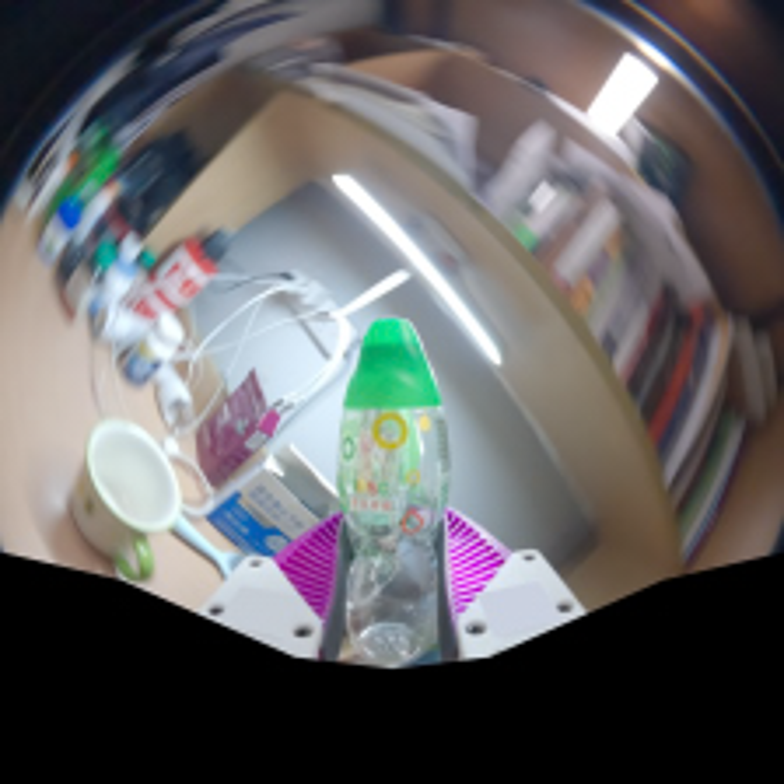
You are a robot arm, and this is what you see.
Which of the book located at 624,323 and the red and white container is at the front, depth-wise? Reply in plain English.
The book is closest.

